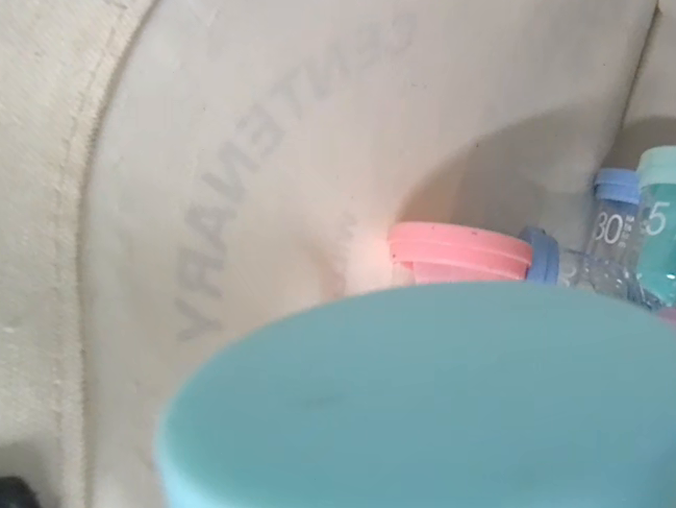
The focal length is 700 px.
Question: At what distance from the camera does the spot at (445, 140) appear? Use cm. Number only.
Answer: 20.8

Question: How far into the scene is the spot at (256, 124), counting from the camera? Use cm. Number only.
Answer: 16.9

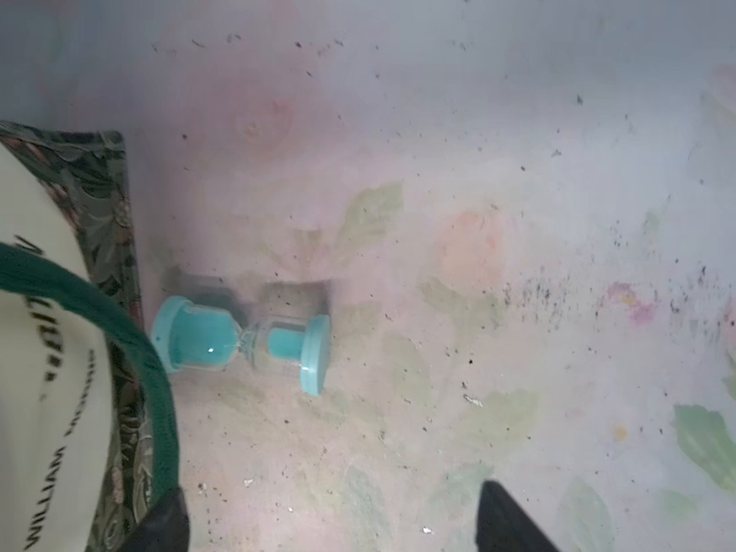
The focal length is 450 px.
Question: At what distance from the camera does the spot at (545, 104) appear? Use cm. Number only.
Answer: 28.9

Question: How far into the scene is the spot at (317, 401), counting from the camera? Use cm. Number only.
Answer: 29.6

